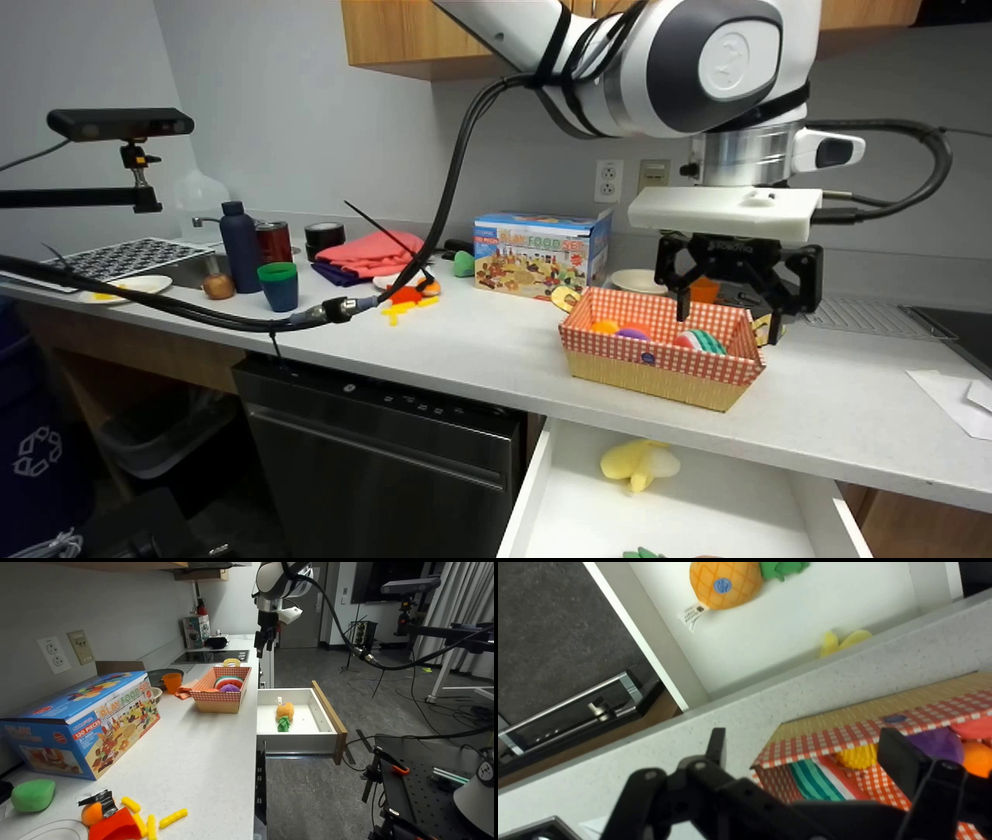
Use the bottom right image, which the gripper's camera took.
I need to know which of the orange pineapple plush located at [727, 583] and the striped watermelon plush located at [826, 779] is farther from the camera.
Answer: orange pineapple plush
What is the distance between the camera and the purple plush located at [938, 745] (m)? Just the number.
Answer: 0.270
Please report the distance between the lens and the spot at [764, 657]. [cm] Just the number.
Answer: 47.5
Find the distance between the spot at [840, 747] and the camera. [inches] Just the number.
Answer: 9.3
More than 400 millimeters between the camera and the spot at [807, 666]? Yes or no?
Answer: no
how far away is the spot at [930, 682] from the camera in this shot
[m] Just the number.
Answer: 0.314
